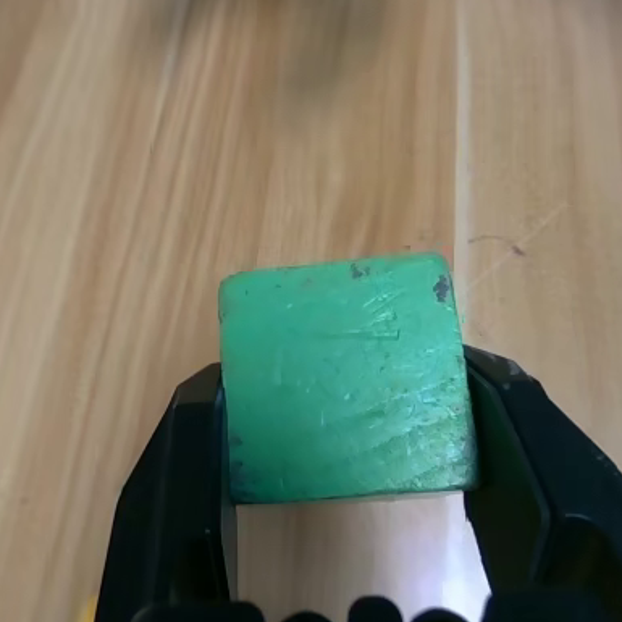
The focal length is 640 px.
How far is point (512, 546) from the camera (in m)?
0.095
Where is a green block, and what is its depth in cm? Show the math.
Pixel: (340, 353)
Edges: (225, 388), (463, 370)
Span in pixels = √((463 − 225)² + (388 − 370)²) = 239 px
True span ≈ 4.2 cm
Depth = focal length × true span ÷ span in pixels = 640 × 4.2 ÷ 239 = 11.2 cm
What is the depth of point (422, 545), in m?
0.224
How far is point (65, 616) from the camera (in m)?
0.221
